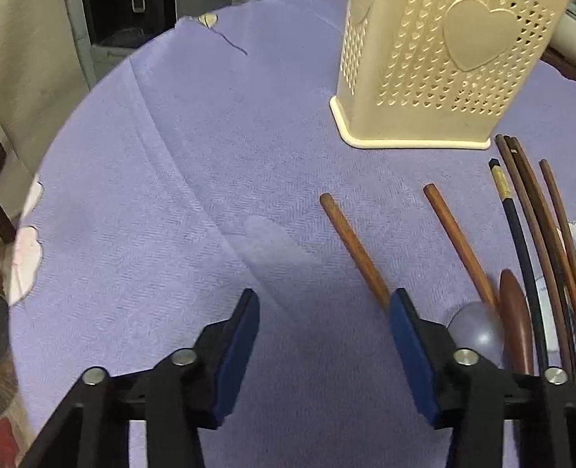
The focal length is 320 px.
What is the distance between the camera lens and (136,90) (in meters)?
0.240

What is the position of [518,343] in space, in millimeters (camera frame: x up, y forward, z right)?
(-56, 120, 110)

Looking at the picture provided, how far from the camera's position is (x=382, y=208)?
0.600ft

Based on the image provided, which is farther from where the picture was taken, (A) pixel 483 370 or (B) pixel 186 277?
(B) pixel 186 277

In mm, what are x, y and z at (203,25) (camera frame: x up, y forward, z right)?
(242, 312, -107)

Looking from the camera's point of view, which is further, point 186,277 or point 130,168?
point 130,168

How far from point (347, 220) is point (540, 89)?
1.251ft

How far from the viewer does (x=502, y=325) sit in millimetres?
129

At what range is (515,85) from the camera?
167 mm

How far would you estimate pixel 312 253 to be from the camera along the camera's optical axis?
0.542 feet

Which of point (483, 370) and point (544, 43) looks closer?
point (483, 370)

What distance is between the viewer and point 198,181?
0.188 meters

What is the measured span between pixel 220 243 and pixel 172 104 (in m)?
0.137

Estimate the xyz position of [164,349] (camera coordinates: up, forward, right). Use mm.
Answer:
(-54, 135, -58)

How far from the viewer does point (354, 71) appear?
18.2cm

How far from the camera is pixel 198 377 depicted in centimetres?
7.6

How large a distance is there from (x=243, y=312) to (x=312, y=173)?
11.4 centimetres

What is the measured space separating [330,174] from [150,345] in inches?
5.59

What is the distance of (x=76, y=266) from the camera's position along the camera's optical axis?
6.04 inches

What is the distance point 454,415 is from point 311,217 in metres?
0.131

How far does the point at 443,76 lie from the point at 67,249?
0.826 ft
